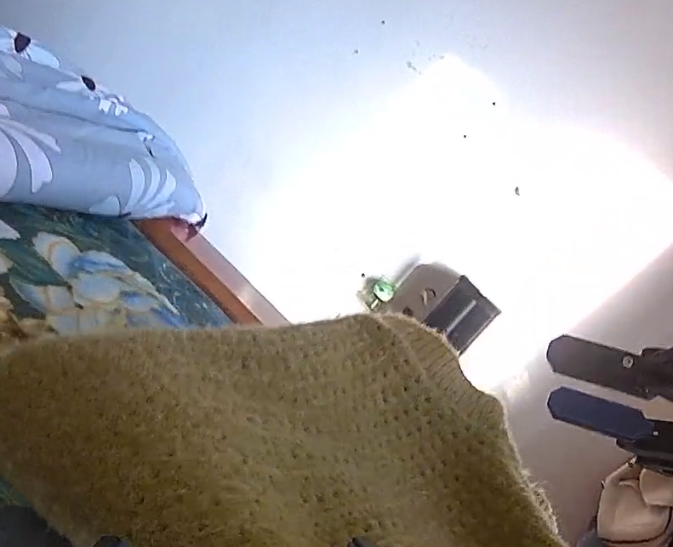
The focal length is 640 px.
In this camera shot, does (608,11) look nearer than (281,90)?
Yes

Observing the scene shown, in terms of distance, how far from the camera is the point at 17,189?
0.500m

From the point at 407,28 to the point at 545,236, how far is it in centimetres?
75.1

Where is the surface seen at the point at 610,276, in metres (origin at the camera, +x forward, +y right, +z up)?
(1.654, 0.761, 0.017)

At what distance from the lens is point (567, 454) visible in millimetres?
1637

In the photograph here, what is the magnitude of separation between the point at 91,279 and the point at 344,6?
66.03 inches

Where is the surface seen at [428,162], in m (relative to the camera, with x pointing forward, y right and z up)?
(1.821, 0.269, 0.327)

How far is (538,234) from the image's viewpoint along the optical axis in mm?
1719

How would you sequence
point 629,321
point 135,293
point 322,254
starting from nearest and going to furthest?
1. point 135,293
2. point 629,321
3. point 322,254

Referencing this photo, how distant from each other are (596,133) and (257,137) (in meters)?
1.030

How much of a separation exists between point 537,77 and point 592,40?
223 mm

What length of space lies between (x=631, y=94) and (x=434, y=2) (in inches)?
25.48

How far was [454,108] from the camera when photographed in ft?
5.944

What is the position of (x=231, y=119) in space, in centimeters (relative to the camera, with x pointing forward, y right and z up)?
(201.9, -32.6, 50.9)

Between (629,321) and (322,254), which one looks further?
(322,254)

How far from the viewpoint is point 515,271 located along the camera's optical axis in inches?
68.10

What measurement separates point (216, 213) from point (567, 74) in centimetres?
116.8

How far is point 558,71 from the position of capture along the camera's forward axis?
1731 millimetres

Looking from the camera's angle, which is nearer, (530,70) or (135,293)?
(135,293)

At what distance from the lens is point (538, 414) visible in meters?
1.676

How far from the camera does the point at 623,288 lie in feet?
5.384

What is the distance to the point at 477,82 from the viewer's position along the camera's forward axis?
5.888 ft

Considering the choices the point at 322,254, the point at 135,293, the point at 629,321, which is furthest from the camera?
the point at 322,254
